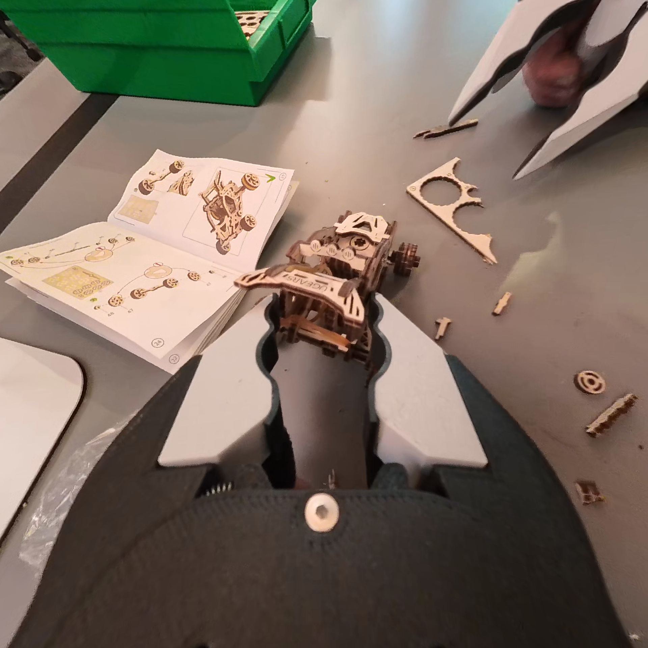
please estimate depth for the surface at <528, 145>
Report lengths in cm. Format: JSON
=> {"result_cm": 23.0}
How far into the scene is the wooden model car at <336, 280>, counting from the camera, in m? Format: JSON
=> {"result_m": 0.115}
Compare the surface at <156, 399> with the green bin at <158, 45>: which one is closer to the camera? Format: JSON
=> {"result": "surface at <156, 399>"}
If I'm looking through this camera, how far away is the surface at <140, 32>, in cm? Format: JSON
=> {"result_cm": 25.8}
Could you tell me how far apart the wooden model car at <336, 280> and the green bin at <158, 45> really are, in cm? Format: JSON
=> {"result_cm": 33.9}
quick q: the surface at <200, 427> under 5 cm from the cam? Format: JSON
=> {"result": false}
